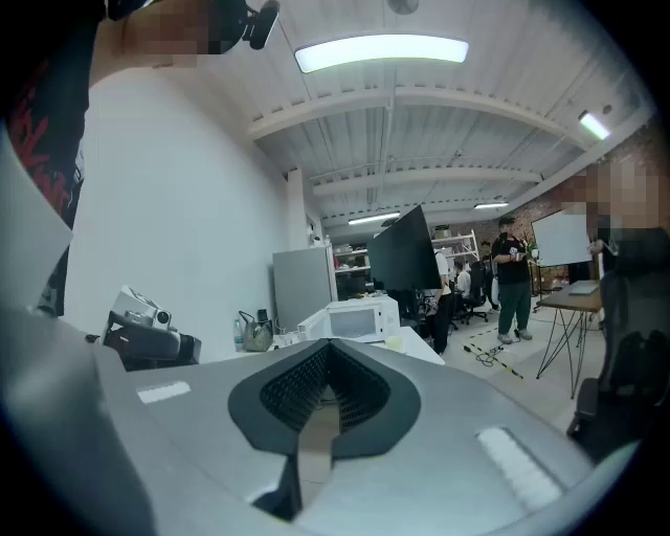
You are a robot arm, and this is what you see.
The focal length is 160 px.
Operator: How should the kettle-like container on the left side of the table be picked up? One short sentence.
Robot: Grip it by its handle and keep it upright in case there's liquid inside.
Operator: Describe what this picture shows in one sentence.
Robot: A fisheye view over a grey gripper shows a white-walled workspace with a kitchen appliance on a table, a large dark screen, and several people in the background.
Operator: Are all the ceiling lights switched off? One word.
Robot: No
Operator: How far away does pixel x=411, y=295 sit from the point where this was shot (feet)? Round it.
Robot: Approximately 5 feet.
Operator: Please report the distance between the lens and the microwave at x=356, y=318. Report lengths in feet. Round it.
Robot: Approximately 3 feet.
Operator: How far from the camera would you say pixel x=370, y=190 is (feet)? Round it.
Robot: Approximately 10 feet.
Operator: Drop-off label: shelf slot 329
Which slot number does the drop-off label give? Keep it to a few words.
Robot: Shelf slot 329
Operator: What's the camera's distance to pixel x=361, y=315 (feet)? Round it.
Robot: Approximately 3 feet.
